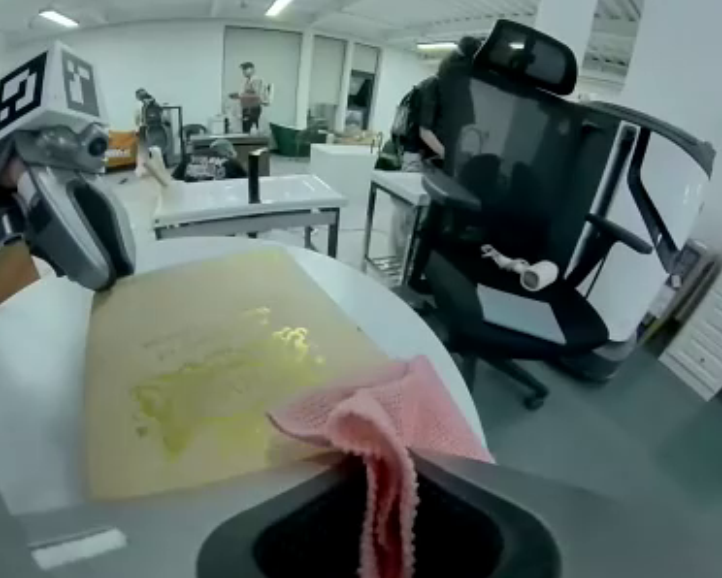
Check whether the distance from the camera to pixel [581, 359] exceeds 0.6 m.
yes

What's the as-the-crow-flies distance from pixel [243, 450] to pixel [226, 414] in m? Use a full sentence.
The direct distance between pixel [243, 450] and pixel [226, 414] works out to 0.021 m.

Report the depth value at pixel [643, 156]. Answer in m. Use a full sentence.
In camera coordinates, pixel [643, 156] has a depth of 0.700 m.

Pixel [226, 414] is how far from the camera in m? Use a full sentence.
The z-distance from the camera to pixel [226, 414] is 0.125 m.

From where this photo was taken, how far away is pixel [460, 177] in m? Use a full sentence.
In camera coordinates, pixel [460, 177] has a depth of 0.886 m.

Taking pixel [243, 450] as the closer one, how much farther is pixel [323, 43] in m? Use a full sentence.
Along the optical axis, pixel [323, 43] is offset behind pixel [243, 450] by 4.327 m.

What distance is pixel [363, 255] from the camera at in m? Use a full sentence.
Measured from the camera, pixel [363, 255] is 1.969 m away.

